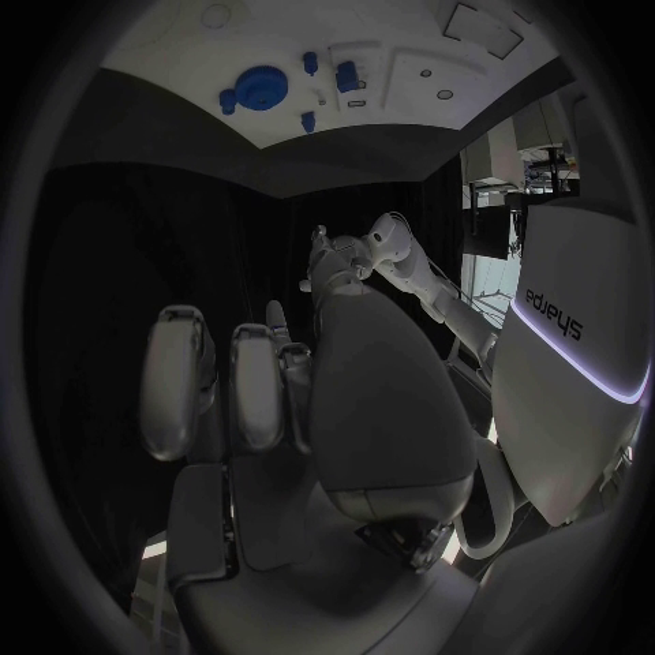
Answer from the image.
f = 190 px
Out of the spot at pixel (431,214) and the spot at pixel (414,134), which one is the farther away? The spot at pixel (431,214)
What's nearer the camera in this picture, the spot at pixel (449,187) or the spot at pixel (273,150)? The spot at pixel (273,150)
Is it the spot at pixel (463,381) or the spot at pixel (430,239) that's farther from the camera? The spot at pixel (463,381)
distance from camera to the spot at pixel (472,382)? 85.0 inches
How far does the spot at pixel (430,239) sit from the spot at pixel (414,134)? 45.1 inches
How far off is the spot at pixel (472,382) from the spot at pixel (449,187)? 89.3 inches
